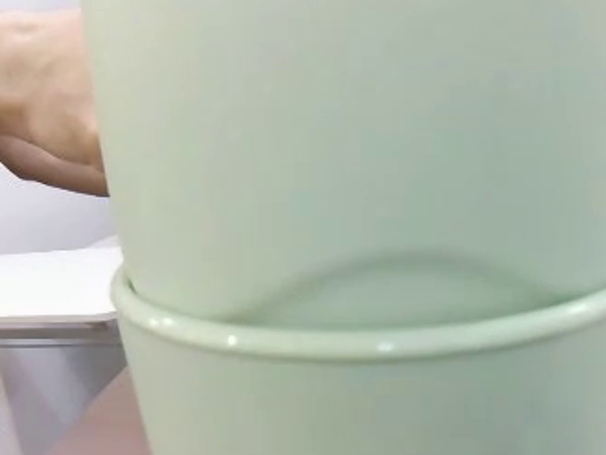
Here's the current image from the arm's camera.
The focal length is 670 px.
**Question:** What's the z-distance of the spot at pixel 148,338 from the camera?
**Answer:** Approximately 0.077 m

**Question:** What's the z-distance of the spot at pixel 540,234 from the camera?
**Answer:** Approximately 0.066 m

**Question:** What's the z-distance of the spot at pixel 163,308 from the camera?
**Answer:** Approximately 0.077 m

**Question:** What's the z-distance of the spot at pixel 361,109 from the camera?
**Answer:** Approximately 0.062 m

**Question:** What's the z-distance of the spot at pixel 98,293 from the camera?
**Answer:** Approximately 1.281 m

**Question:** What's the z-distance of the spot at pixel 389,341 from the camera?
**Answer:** Approximately 0.065 m

